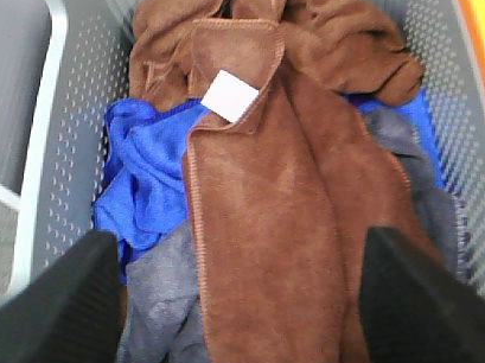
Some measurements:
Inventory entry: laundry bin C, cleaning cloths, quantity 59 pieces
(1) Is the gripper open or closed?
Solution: Open
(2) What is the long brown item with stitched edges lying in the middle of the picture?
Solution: A brown cloth
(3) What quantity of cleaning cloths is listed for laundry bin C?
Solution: 59 pieces
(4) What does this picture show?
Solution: Brown, blue and grey cloths lie heaped in a grey basket with small holes in its sides, with two dark gripper fingers at the bottom of the view.
